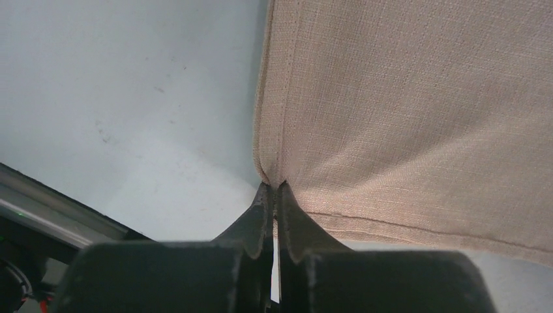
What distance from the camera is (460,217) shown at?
164mm

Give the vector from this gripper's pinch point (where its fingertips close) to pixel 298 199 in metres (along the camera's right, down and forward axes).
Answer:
(0.012, 0.006, 0.005)

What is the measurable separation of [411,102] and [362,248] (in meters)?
0.092

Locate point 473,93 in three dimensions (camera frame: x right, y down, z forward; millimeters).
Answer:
(88, -29, 126)

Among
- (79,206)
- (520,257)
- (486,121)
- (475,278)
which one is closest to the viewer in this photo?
(475,278)

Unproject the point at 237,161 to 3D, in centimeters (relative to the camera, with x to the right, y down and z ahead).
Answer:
(-2.1, 0.2, 14.3)

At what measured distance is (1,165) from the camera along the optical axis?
0.453 feet

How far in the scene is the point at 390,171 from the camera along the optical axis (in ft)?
0.480

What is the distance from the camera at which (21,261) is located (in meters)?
0.153

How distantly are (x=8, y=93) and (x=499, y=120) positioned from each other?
0.730 feet

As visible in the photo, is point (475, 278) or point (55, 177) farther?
point (55, 177)

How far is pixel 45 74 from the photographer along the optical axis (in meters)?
0.117

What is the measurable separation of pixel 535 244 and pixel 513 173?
66mm

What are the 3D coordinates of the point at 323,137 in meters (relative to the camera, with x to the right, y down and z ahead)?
(0.022, -0.009, 0.137)

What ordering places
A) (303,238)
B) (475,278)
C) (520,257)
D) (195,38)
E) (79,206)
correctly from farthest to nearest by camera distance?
(520,257) → (79,206) → (195,38) → (303,238) → (475,278)

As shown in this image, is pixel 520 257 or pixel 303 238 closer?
pixel 303 238

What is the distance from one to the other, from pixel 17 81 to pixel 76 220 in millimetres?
79

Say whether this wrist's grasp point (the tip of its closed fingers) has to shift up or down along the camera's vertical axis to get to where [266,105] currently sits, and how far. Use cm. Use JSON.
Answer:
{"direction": "up", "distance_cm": 4.0}

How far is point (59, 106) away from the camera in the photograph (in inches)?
4.89

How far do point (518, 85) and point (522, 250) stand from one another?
117 millimetres

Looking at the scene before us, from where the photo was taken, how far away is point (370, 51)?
11.8 centimetres

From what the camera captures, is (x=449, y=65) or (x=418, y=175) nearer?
(x=449, y=65)

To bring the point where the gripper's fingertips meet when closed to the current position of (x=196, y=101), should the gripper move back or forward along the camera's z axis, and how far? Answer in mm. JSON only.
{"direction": "back", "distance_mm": 24}

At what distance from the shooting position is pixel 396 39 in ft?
0.379

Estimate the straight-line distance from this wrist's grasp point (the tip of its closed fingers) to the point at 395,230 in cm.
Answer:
7.9

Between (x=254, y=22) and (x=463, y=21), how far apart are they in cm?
8.5

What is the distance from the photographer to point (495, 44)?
0.384 ft
